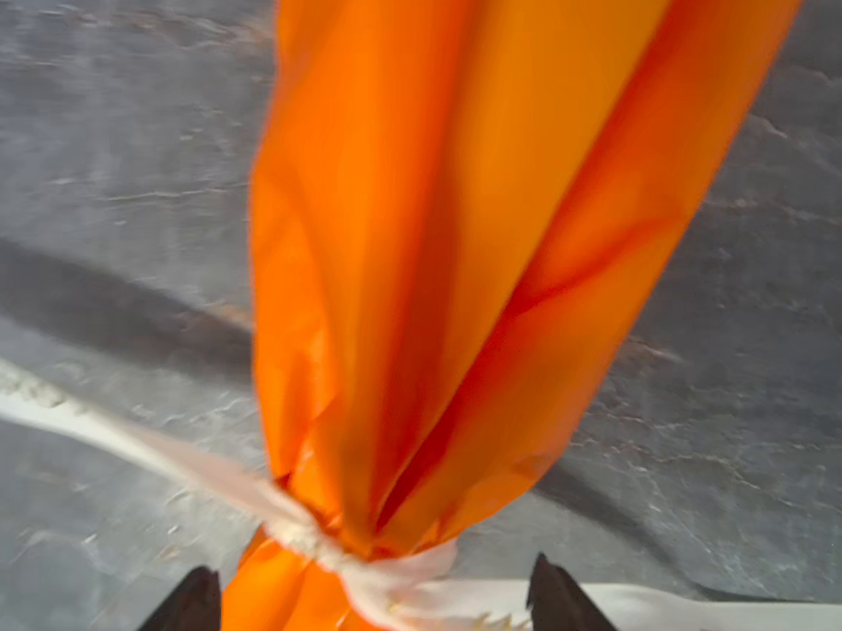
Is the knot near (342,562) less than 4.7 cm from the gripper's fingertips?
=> Yes
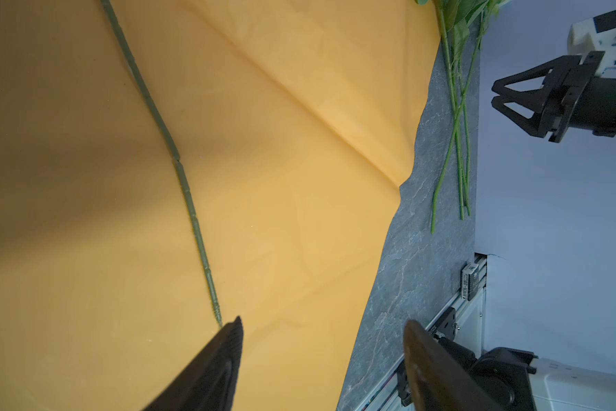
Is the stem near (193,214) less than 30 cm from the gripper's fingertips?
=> Yes
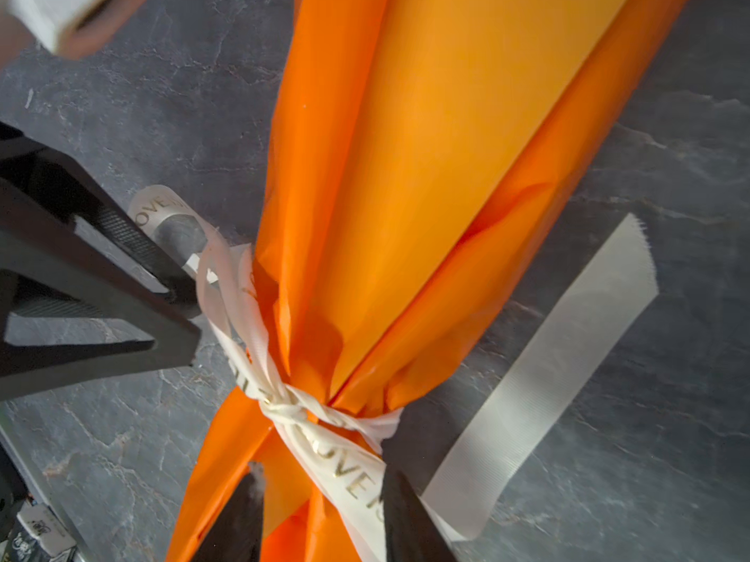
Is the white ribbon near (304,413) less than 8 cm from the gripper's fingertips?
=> Yes
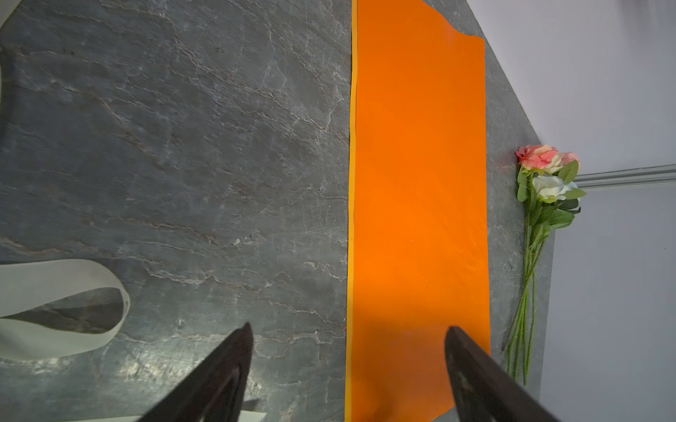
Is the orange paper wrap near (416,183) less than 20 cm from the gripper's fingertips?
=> No
